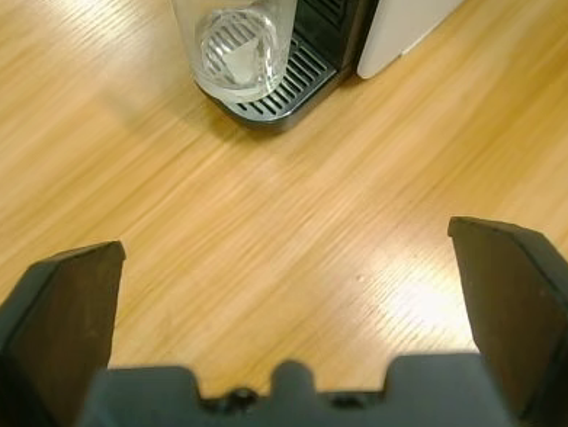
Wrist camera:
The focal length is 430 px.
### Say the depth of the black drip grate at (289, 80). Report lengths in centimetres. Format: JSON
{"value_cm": 30.3}

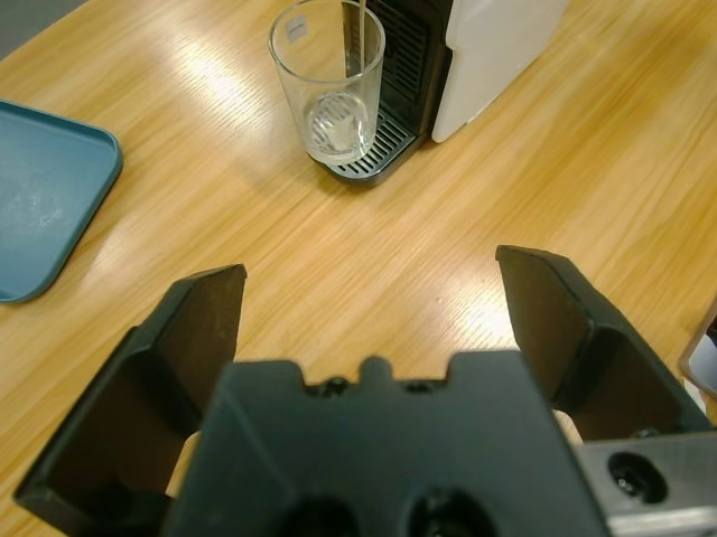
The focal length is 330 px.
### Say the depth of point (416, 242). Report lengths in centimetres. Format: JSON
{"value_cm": 28.9}

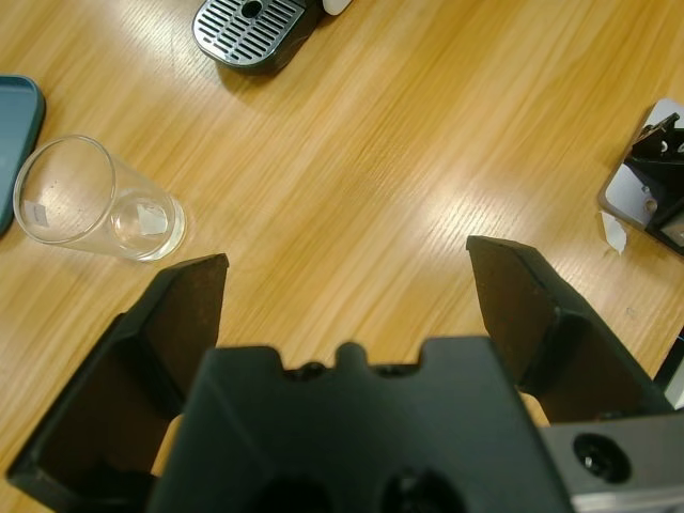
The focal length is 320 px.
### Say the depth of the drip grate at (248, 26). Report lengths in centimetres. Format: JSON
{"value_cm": 26.4}

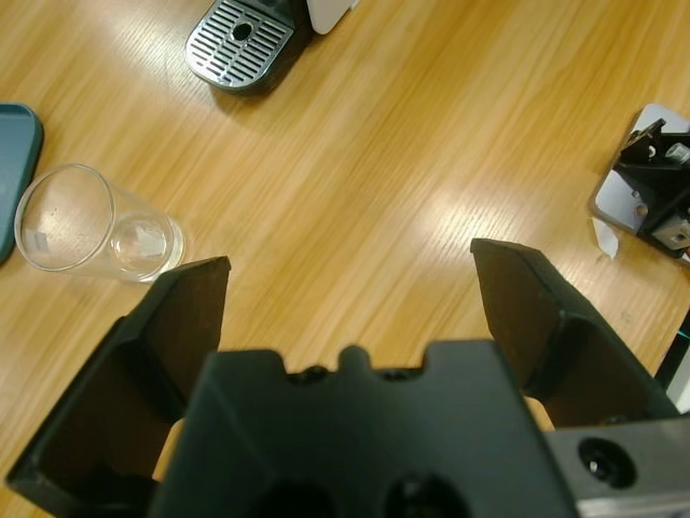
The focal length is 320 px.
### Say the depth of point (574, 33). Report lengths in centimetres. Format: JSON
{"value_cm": 28.2}

